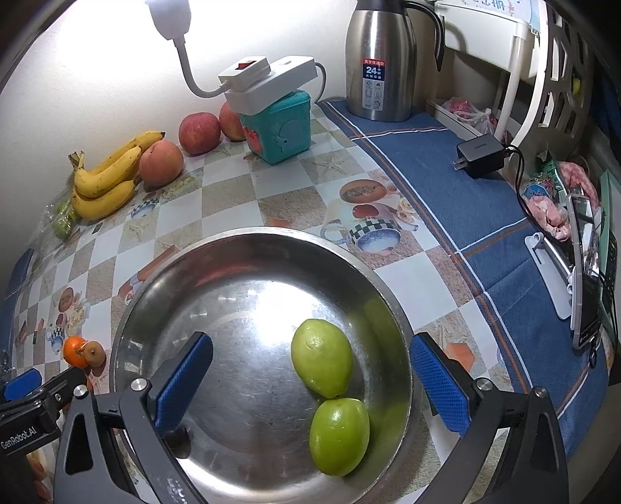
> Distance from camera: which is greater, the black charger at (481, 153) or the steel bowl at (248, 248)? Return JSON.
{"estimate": "black charger"}
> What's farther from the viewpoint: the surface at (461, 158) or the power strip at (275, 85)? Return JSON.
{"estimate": "surface at (461, 158)"}
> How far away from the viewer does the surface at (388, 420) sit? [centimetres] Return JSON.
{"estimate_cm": 12}
